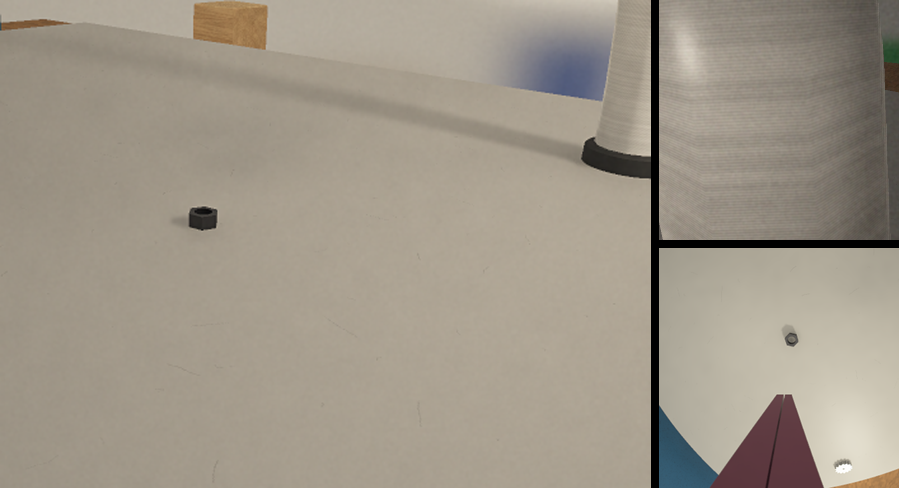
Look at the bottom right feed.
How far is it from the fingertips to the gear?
40.8 centimeters.
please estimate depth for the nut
27.2 centimeters.
